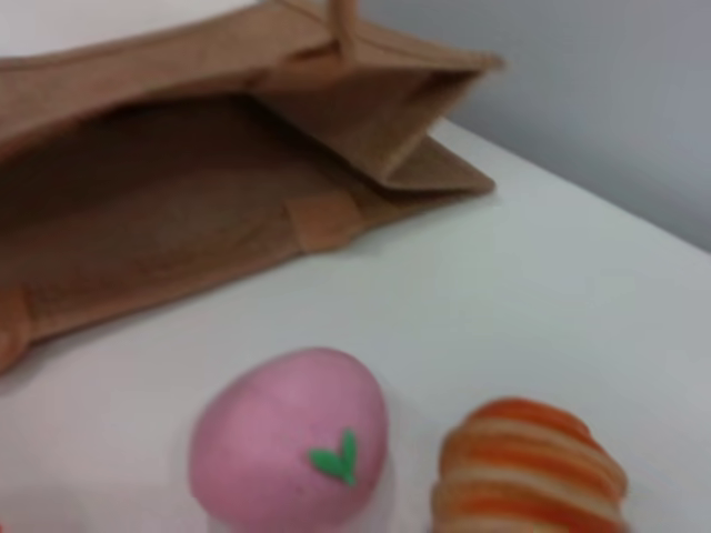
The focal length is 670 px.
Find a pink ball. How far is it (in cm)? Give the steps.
Position in the image: (291, 439)
Opposite edges: (191, 440), (389, 440)
Span in pixels = 389 − 191 = 198 px
Actual span ≈ 6.2 cm
Distance from the camera = focal length × actual span ÷ span in pixels = 670 × 6.2 ÷ 198 = 21.0 cm
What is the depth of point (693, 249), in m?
0.358
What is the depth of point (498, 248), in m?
0.346
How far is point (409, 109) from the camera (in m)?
0.338
